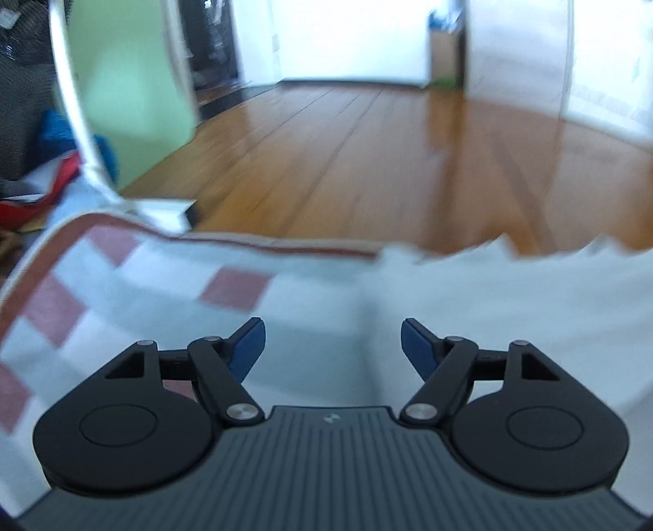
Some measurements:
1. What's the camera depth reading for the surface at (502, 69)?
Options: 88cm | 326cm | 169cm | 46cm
88cm
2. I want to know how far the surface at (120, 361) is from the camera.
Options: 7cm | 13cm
7cm
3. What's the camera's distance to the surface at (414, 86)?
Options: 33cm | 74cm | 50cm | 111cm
111cm
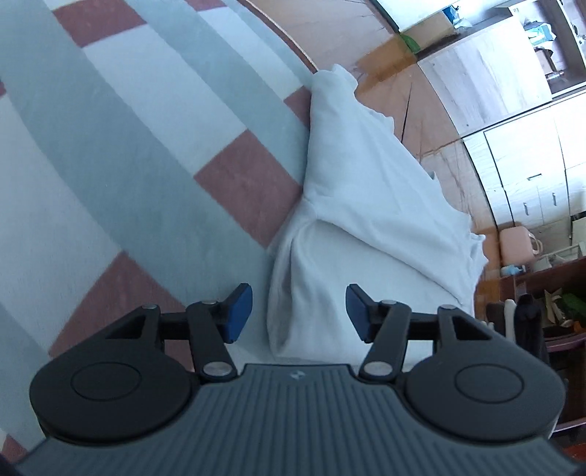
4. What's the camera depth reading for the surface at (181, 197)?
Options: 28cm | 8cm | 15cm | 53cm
15cm
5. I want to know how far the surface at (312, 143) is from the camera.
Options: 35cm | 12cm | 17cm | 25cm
25cm
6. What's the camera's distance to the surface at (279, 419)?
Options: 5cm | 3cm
5cm
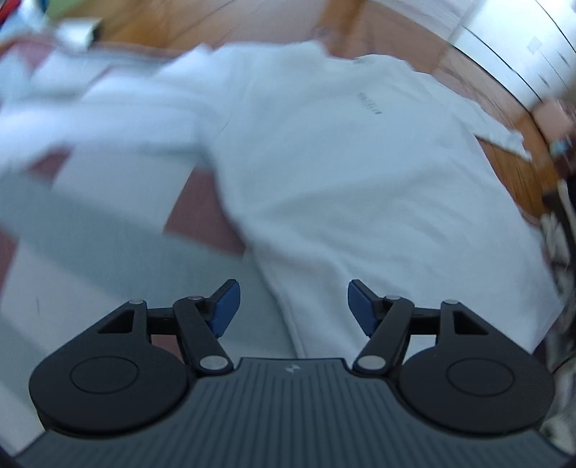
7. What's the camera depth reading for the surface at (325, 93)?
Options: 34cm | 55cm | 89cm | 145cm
34cm
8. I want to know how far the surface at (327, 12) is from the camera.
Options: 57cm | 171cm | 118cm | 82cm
57cm
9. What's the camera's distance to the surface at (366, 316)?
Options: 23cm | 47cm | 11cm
11cm
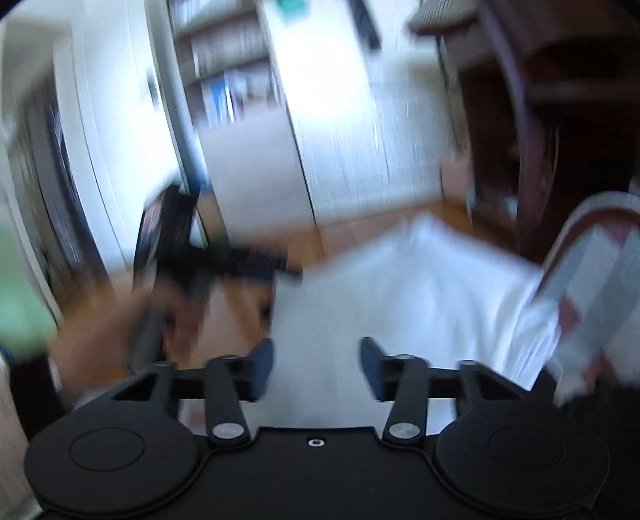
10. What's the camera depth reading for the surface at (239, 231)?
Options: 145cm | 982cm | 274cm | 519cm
145cm
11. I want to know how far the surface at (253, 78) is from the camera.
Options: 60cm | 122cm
122cm
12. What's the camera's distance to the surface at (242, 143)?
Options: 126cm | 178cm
126cm
